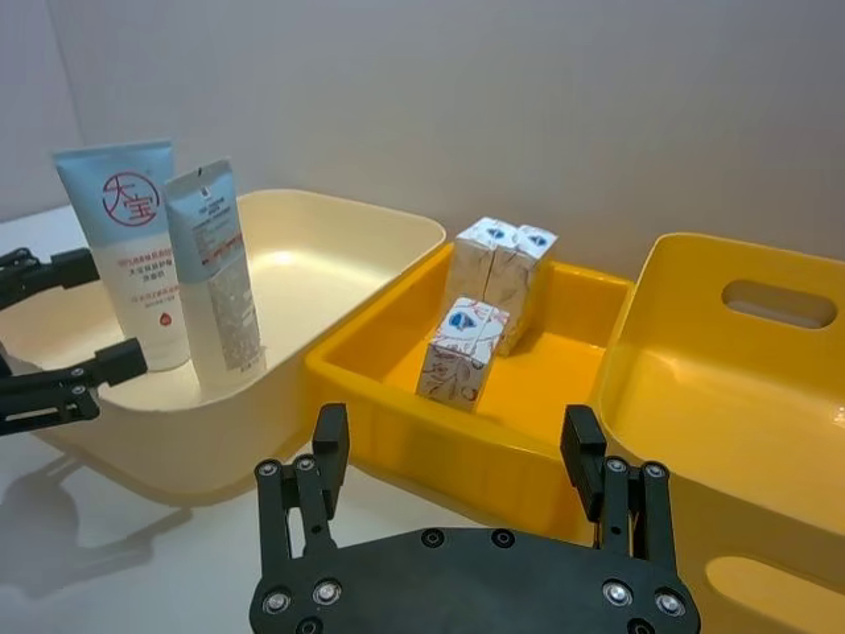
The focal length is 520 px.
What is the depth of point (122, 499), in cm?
31.3
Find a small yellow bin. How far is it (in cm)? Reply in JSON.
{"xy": [494, 456], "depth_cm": 28.2}
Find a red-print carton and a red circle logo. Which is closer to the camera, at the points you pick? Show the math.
Red-print carton: pixel (465, 342), depth ≈ 29.1 cm
Red circle logo: pixel (130, 194), depth ≈ 36.6 cm
Compare the depths: 29.1 < 36.6
Answer: red-print carton
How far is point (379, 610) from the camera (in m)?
0.105
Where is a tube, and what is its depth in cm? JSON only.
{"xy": [209, 251], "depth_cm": 32.2}
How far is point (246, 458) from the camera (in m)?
0.316
